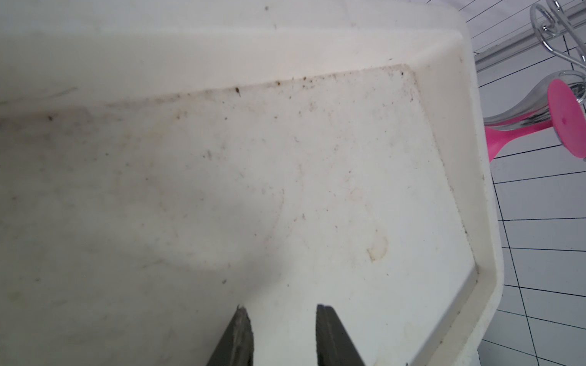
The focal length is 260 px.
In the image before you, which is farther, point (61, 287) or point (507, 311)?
point (507, 311)

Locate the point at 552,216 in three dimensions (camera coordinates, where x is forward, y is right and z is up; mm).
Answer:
(556, 518, -61)

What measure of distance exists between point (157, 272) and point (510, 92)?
74.0 centimetres

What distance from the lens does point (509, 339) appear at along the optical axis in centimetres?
64.2

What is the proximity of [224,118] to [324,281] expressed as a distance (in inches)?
3.12

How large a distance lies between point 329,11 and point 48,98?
0.311 feet

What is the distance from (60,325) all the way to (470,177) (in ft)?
0.742

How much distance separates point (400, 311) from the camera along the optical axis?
15.4 cm

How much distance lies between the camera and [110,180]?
0.237 ft

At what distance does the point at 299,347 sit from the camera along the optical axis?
10.8cm

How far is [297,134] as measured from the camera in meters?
0.117

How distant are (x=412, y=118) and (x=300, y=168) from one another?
10.5 centimetres

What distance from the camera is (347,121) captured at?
14.1 centimetres

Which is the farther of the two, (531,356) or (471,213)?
(531,356)

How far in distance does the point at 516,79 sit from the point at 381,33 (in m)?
0.634

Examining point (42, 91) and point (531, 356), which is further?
point (531, 356)

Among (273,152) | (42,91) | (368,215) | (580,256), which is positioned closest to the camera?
(42,91)

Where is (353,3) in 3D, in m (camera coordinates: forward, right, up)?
(0.108, 0.025, 0.071)

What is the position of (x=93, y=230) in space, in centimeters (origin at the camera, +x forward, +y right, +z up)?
(6.9, -5.6, -1.2)

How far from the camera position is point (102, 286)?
6.9 centimetres

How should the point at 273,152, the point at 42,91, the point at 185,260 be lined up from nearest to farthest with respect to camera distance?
the point at 42,91 → the point at 185,260 → the point at 273,152

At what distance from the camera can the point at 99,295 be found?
0.225 feet

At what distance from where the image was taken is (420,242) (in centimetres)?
17.1
